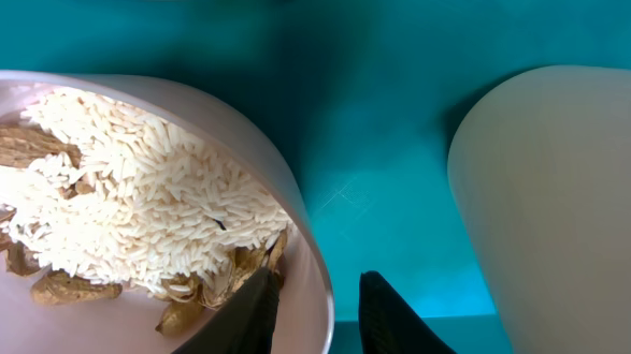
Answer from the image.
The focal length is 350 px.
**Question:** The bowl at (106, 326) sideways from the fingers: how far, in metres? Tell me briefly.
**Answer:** About 0.079 m to the left, I think.

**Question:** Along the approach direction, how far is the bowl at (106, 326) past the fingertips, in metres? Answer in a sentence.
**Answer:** It's 0.019 m.

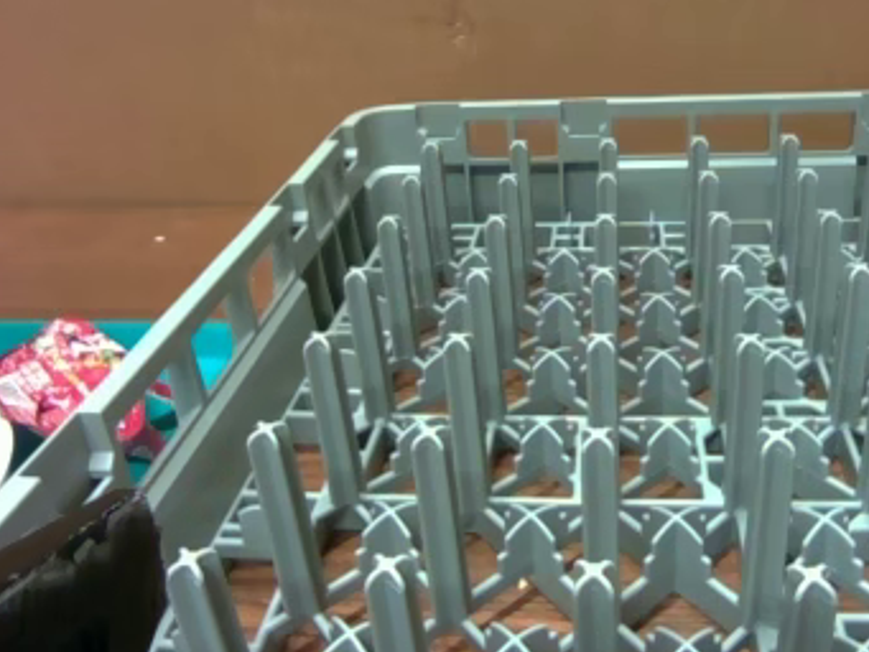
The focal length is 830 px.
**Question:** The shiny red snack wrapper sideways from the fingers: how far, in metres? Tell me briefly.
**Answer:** About 0.256 m to the left, I think.

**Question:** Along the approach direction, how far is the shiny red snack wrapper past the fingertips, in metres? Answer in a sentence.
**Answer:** It's 0.267 m.

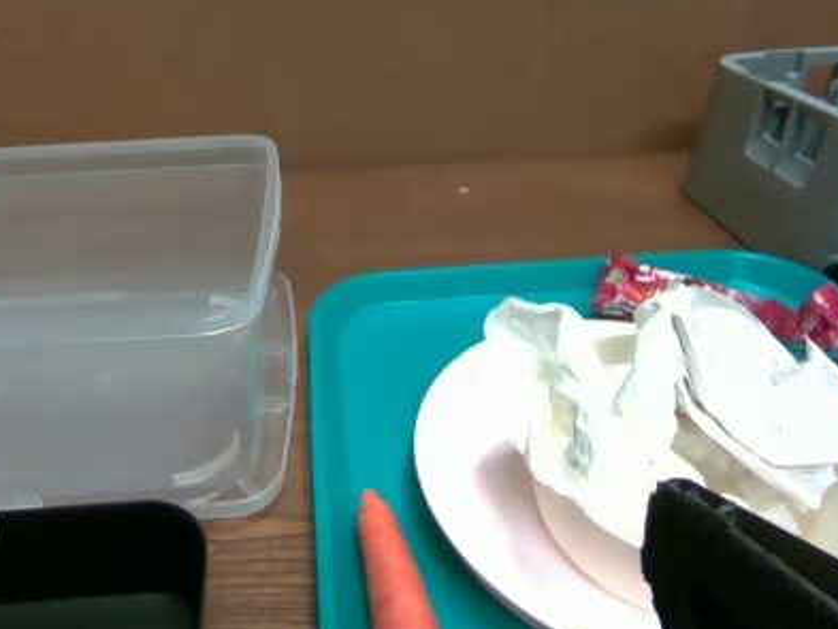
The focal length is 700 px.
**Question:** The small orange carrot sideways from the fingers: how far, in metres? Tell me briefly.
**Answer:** About 0.028 m to the right, I think.

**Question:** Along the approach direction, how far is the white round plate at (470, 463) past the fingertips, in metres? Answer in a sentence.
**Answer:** It's 0.160 m.

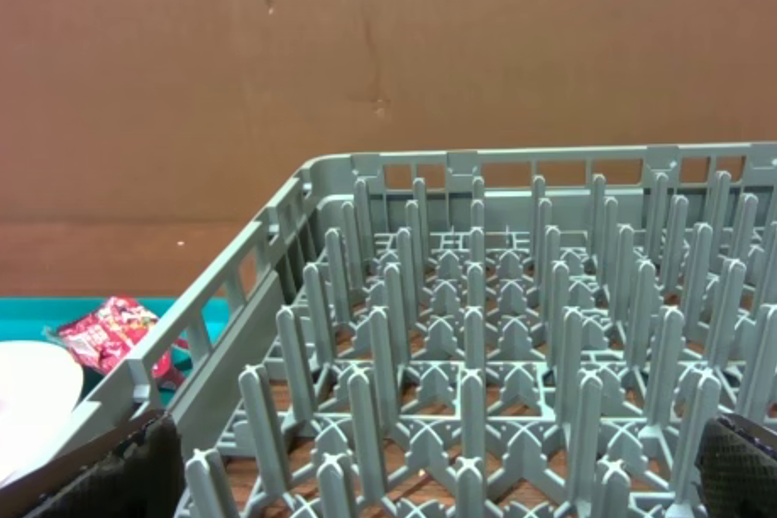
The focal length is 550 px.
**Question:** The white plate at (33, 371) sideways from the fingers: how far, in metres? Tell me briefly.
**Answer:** About 0.283 m to the left, I think.

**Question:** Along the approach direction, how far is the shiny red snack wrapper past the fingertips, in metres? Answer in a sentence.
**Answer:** It's 0.267 m.

